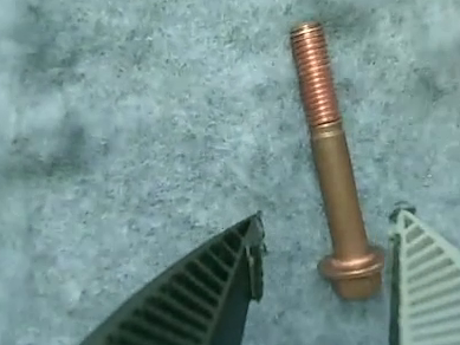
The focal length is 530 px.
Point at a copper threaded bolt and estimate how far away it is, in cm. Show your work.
Location: (330, 148)
Edge pixels: (319, 23), (355, 297)
Apparent size = √((355 − 319)² + (297 − 23)²) = 276 px
True size ≈ 7.5 cm
Distance from the camera = focal length × true size ÷ apparent size = 530 × 7.5 ÷ 276 = 14.4 cm
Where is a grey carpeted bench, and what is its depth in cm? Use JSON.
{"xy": [81, 47], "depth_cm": 13.6}
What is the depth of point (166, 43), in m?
0.140
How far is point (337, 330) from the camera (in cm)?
16.0
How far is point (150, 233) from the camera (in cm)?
14.6
